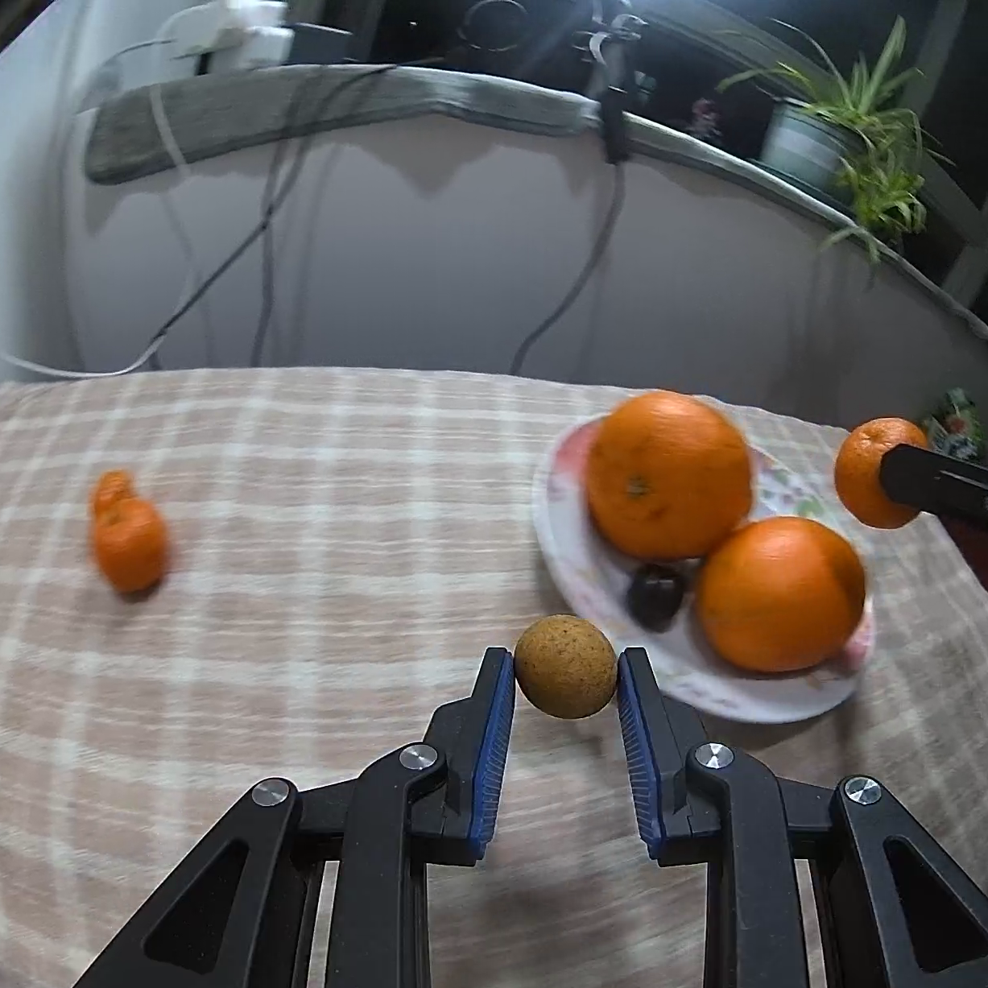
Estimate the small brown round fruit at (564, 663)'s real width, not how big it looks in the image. Approx. 24mm.
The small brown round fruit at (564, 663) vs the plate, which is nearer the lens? The small brown round fruit.
